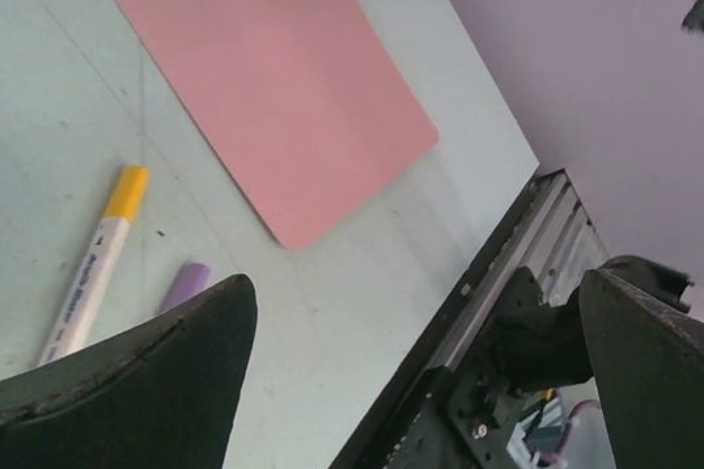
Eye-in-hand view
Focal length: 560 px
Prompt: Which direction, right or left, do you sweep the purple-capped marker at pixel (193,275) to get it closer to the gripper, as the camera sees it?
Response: Right.

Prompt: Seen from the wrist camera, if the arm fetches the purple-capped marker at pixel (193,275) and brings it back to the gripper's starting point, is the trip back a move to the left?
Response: No.

